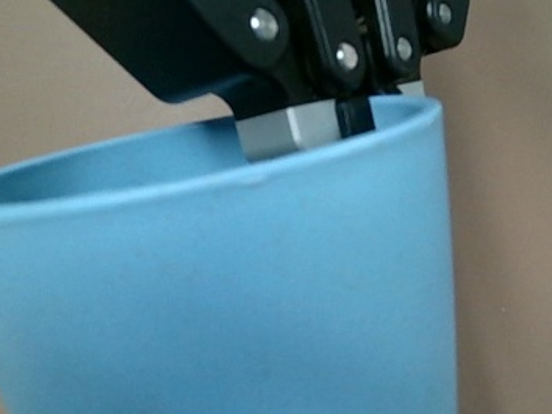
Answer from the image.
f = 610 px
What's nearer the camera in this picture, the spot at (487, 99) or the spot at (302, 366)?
Comparing the spot at (487, 99) and the spot at (302, 366), the smaller distance from the camera belongs to the spot at (302, 366).
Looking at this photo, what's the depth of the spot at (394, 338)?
The camera's distance to the spot at (394, 338) comes out to 95 millimetres.
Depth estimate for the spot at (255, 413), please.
The spot at (255, 413) sits 90 millimetres from the camera.
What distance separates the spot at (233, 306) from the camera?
As far as I can tell, the spot at (233, 306) is 83 millimetres from the camera.
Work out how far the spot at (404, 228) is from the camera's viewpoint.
The spot at (404, 228) sits 91 millimetres from the camera.
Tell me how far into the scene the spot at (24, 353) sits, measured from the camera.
In camera coordinates, the spot at (24, 353) has a depth of 89 millimetres.
